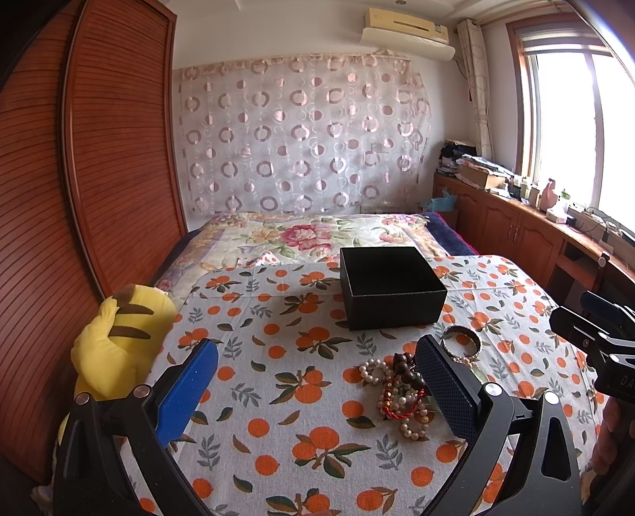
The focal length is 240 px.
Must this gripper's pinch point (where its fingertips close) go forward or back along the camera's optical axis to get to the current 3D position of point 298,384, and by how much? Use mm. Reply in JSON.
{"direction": "forward", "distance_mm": 109}

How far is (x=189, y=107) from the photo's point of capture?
1593 millimetres

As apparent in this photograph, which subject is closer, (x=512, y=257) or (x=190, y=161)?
(x=512, y=257)

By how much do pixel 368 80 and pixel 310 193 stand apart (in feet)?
3.942

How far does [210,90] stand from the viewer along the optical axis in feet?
5.080

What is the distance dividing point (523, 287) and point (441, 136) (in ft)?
7.140

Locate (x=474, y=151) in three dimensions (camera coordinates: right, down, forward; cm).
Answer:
(144.7, -109.8, 170.7)

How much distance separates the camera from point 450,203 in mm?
1788

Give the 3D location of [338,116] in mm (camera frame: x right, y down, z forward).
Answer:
(181, -1315, 1794)

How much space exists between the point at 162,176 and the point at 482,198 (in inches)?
81.67

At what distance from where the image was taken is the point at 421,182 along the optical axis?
2.107 m

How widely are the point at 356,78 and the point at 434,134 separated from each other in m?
0.902

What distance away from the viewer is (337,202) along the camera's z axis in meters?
2.200

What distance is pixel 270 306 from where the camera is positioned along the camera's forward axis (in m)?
0.355

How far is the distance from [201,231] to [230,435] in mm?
1316

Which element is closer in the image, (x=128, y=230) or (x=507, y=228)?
(x=128, y=230)

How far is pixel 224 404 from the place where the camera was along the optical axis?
0.214 metres

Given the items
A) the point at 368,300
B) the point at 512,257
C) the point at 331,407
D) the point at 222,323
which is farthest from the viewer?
the point at 512,257

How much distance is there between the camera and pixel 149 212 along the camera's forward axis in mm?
888

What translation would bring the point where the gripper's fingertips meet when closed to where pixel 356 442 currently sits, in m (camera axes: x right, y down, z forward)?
(0.036, 0.121, 0.049)

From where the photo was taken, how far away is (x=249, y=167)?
6.435 ft

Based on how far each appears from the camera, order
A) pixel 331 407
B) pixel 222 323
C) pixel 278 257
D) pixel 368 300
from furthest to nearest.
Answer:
pixel 278 257
pixel 222 323
pixel 368 300
pixel 331 407

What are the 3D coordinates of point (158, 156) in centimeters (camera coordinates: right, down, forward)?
(-77.4, -55.5, 91.1)

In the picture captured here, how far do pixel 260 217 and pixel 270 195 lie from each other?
2.447 ft

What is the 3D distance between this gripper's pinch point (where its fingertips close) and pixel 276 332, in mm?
192

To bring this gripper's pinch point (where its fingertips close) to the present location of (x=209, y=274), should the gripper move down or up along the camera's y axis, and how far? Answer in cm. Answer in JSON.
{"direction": "up", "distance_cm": 2.7}
